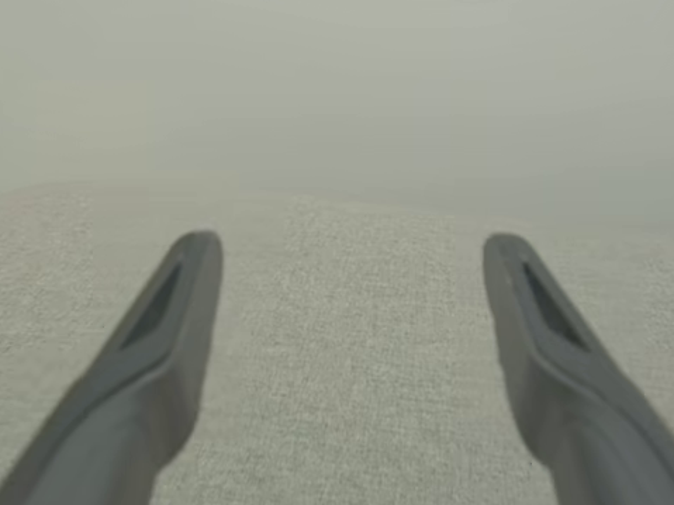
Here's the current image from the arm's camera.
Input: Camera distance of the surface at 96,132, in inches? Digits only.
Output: 32.9
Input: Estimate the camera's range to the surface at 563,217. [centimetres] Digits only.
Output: 76.0
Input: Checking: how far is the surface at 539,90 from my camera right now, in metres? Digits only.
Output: 0.697
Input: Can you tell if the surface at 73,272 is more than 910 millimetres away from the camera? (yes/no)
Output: no
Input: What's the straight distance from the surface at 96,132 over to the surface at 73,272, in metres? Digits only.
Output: 0.494
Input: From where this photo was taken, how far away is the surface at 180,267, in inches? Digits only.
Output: 3.8
